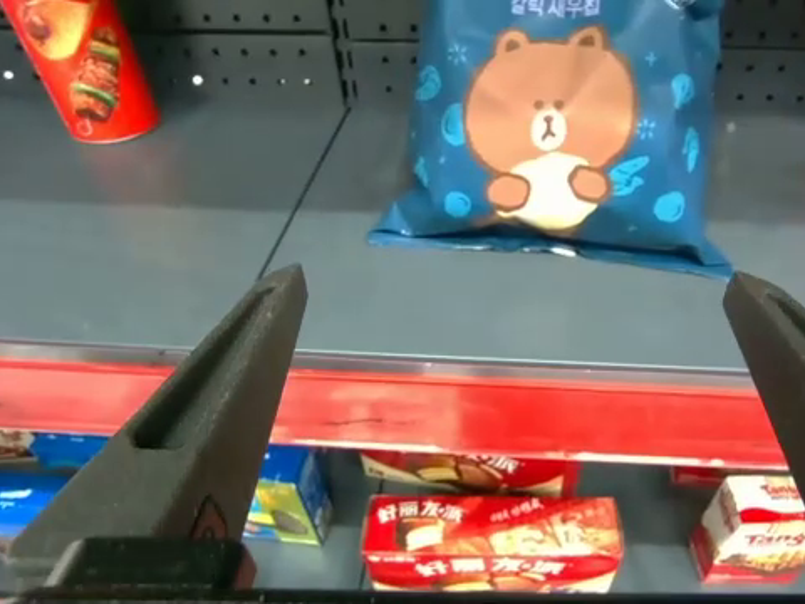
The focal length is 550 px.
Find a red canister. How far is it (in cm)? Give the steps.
Position in the image: (71, 31)
Opposite edges: (43, 81), (127, 39)
Apparent size = sqrt((127 - 43)^2 + (81 - 39)^2) = 94 px
True size: about 6.2 cm
Distance from the camera = focal length * true size / apparent size = 550 * 6.2 / 94 = 36.3 cm
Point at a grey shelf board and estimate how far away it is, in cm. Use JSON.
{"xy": [480, 307], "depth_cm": 27.2}
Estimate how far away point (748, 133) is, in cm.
40.9
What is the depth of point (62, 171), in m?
0.378
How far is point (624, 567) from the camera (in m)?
0.551
